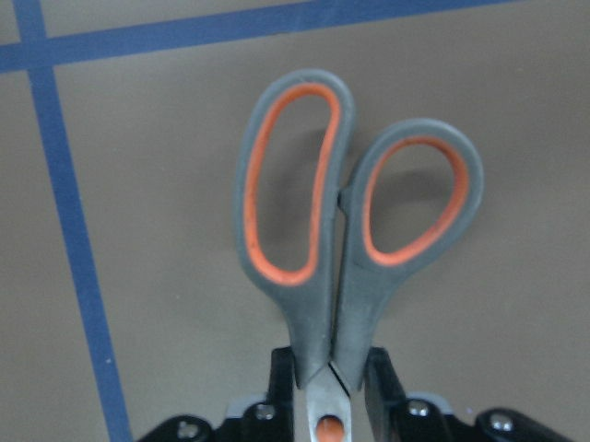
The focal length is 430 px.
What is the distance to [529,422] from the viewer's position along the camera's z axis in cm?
10.6

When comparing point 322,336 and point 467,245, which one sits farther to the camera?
point 467,245

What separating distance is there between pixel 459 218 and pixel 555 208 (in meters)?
0.06

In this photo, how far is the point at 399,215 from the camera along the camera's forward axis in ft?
0.62

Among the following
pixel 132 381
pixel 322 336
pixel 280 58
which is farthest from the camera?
pixel 132 381

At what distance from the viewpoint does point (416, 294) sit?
19.6cm

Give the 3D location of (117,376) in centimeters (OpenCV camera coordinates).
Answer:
(-8.4, 7.2, 20.0)

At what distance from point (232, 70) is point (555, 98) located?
13.8cm

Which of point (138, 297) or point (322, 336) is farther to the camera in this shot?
point (138, 297)

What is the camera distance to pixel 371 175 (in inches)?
6.18

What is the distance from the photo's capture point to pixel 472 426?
0.11 meters

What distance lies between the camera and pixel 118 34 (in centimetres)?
17.4

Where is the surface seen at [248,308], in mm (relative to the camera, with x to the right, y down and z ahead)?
(-22, 40, 196)

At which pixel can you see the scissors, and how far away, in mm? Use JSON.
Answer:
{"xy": [305, 312], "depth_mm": 151}

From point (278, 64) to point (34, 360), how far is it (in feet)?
0.57

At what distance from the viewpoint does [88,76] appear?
0.18 m

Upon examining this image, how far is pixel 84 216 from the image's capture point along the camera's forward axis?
18.6cm

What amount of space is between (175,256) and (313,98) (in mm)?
91
